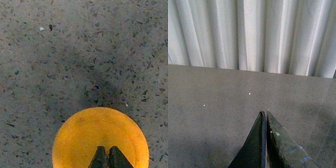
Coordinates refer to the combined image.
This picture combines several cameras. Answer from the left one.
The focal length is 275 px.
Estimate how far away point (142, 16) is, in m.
0.17
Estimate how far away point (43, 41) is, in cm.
17.4
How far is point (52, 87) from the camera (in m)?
0.17
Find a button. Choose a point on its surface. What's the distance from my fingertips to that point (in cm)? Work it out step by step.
Where the fingertips would meet: pixel (107, 155), depth ≈ 10.0 cm
Button: pixel (85, 136), depth ≈ 10.1 cm
Forward = object depth − fingertip depth = 10.1 − 10.0 = 0.1 cm
Right of the fingertips ≈ -0.8 cm
Down from the fingertips ≈ -0.7 cm
Straight-line distance = √(forward² + right² + down²) = √(0.1² + (-0.8)² + (-0.7)²) = 1.1 cm
